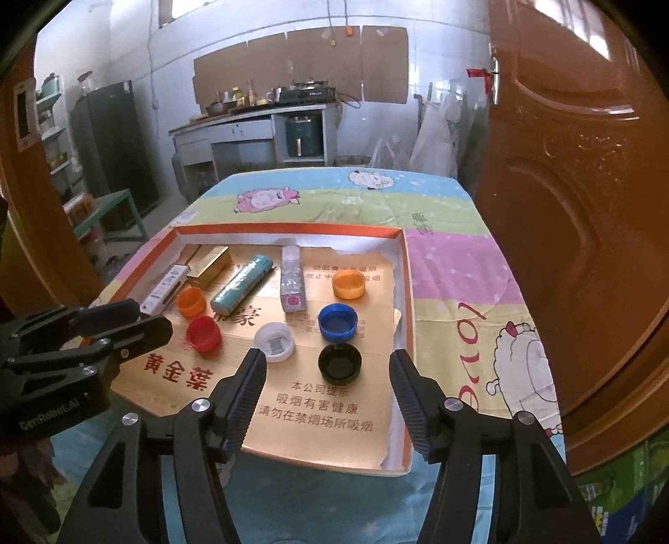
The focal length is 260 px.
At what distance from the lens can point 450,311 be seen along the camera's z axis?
0.221 m

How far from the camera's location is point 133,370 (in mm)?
180

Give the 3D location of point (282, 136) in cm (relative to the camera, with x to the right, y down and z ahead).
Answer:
(-31.3, -98.9, 147.7)

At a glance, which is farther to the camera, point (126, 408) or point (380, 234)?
point (380, 234)

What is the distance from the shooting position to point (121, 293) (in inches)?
8.75

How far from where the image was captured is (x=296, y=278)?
22.3 centimetres

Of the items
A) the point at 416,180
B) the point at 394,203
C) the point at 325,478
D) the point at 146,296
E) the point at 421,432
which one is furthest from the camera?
the point at 416,180

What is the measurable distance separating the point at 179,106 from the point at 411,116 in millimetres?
2097

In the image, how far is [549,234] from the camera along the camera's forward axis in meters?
0.428

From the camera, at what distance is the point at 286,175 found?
0.512 m

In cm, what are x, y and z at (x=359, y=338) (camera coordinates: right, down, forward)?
(2.3, 4.1, 20.0)

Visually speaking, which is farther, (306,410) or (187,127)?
(187,127)

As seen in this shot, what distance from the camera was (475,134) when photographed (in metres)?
1.119

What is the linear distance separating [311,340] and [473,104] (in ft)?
6.630

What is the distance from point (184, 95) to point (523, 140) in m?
2.607

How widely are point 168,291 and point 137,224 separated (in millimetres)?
1514

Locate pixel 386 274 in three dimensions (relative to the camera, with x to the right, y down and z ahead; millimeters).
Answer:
(55, -12, 251)

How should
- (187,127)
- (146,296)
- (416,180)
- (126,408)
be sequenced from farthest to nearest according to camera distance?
(187,127) > (416,180) > (146,296) > (126,408)

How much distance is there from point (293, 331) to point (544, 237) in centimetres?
61.3

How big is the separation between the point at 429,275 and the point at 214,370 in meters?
0.224

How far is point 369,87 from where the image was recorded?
1.472 m

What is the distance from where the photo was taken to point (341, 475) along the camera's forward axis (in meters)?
0.127

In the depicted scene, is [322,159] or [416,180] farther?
[322,159]
